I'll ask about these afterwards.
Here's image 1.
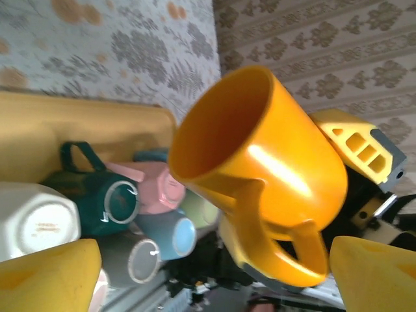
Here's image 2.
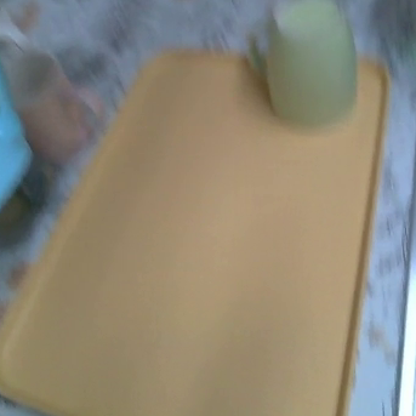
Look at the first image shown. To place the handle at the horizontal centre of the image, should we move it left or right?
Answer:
right
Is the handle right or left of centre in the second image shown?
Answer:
left
